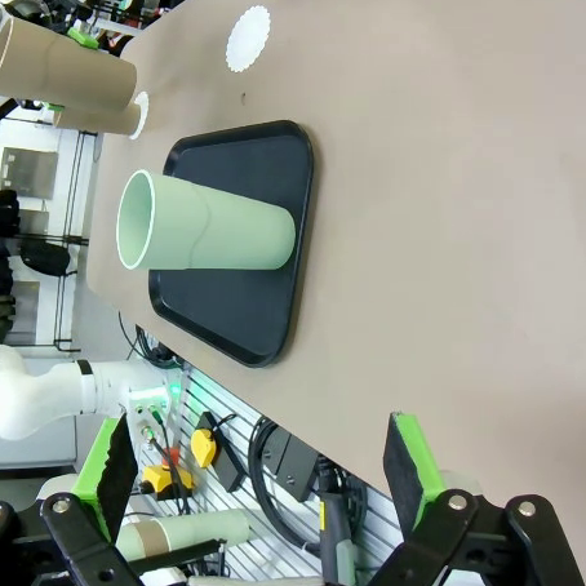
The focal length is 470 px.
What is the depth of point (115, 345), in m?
3.517
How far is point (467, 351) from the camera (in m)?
0.308
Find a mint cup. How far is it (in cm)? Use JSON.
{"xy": [177, 223], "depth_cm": 37.7}
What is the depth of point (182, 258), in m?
0.401
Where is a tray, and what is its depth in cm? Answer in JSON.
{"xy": [238, 310], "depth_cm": 54.5}
